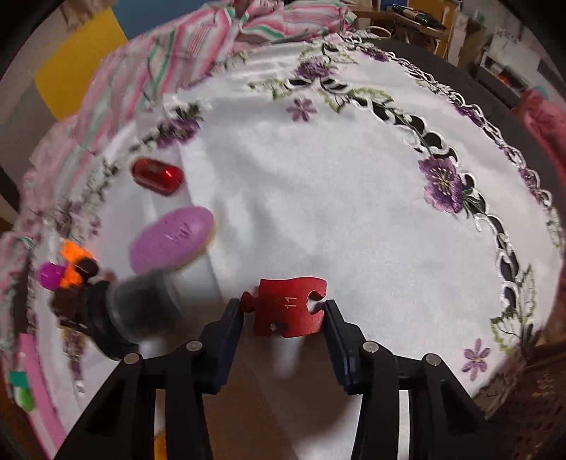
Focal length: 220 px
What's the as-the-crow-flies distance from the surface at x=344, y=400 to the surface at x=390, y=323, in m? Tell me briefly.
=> Close to 0.05 metres.
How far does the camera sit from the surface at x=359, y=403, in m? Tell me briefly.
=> 0.10 metres or so.
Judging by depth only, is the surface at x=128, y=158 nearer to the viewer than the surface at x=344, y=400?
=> No.
